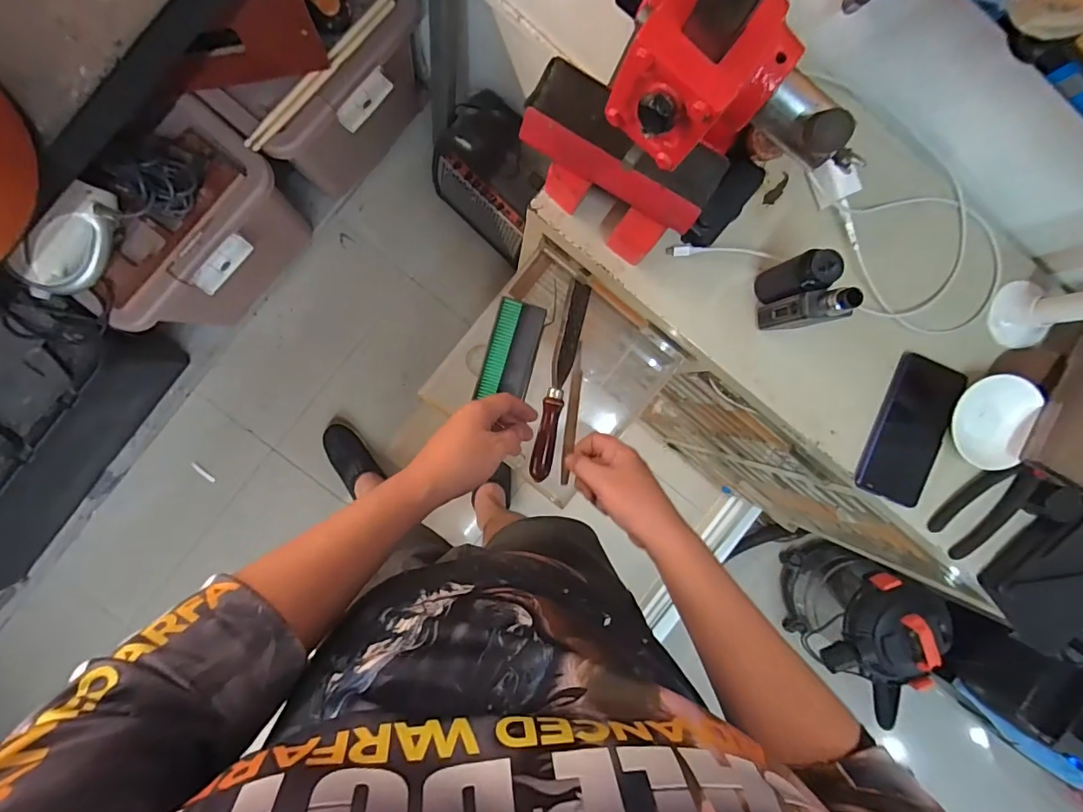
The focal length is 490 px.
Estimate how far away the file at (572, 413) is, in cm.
59.9
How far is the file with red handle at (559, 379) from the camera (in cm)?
62.5
